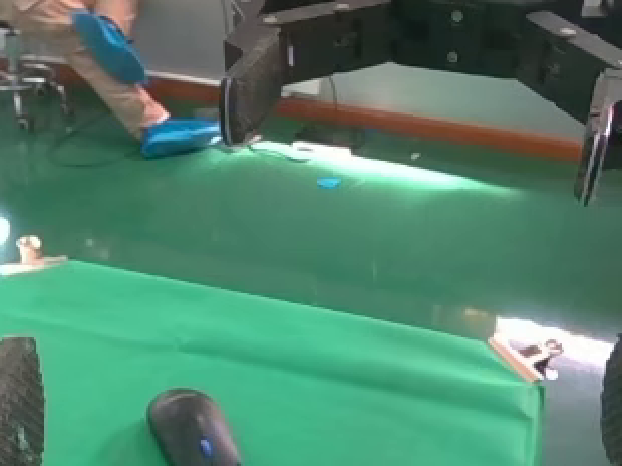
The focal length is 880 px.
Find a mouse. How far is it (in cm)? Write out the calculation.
Location: (191, 436)
Opposite edges: (162, 451), (225, 421)
Size in the image = √((225 − 162)² + (451 − 421)²) = 70 px
Real size ≈ 5.6 cm
Distance from the camera = focal length × real size / size in the image = 880 × 5.6 / 70 = 70.4 cm
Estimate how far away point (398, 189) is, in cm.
259.9
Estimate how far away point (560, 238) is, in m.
2.38
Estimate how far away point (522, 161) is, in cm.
280.6
